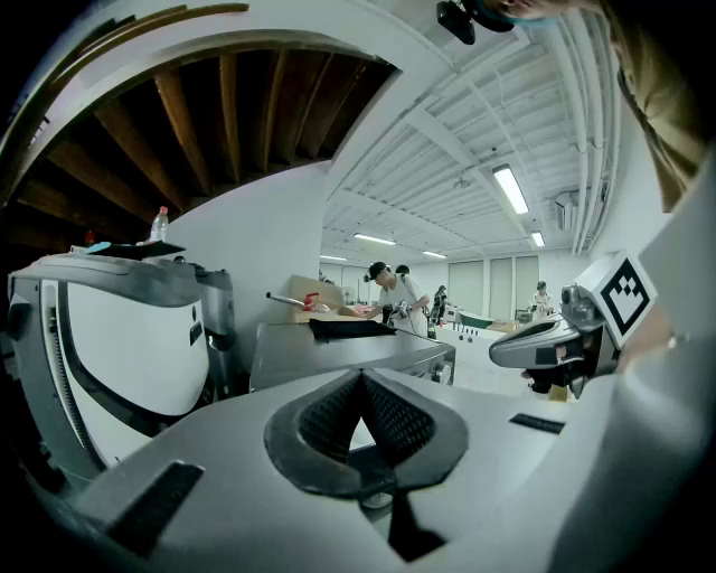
> What's the z-distance of point (436,197) from the camera? Tell me briefly.
The camera is 2.41 m from point (436,197).
> What's the distance from my viewpoint to point (313,303)? Tell me briefly.
About 1.11 m.
> How far from the camera would you say point (322,194) is? Tell me briefly.
1.75 m, roughly.
